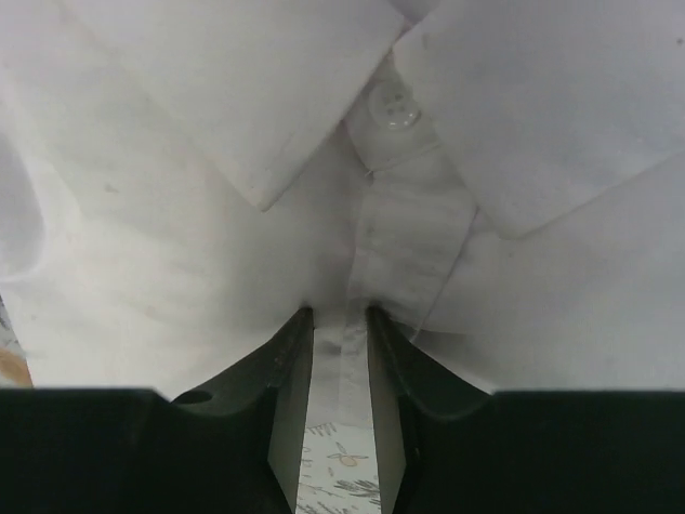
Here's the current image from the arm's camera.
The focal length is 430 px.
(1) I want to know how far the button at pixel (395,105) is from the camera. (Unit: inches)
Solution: 4.1 in
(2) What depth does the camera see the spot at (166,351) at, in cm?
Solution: 17.2 cm
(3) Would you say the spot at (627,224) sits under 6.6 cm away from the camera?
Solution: no
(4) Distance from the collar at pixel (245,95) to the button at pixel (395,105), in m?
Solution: 0.037 m
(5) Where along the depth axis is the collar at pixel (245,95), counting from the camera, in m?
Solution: 0.103 m
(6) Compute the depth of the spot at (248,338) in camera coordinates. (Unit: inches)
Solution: 6.4 in
